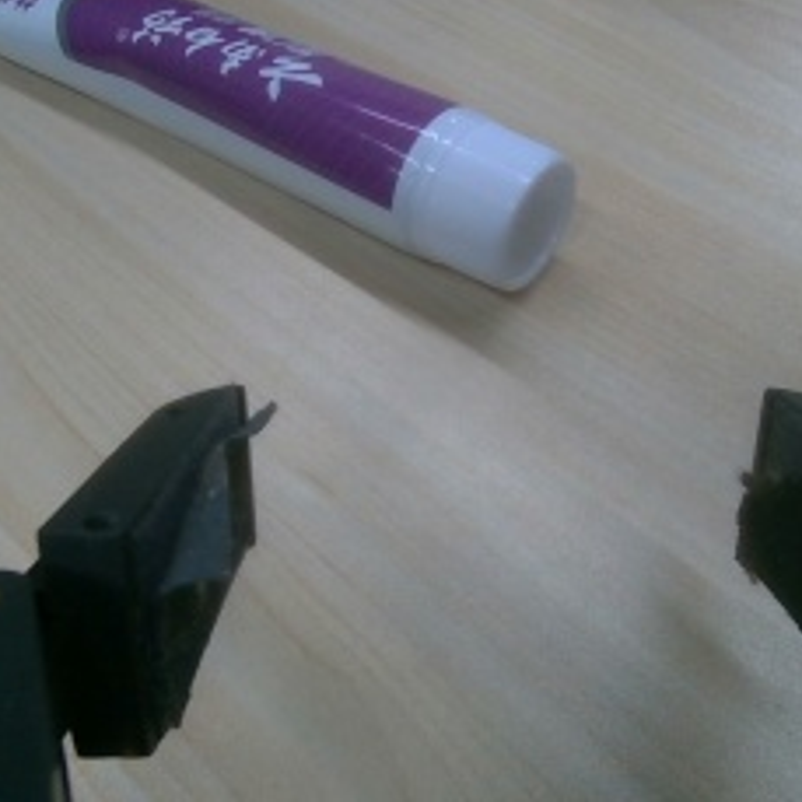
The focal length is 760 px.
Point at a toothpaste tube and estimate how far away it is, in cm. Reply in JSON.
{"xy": [386, 155], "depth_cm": 13.7}
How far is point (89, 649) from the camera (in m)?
0.064
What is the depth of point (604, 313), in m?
0.152
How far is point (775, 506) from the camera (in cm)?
8.9
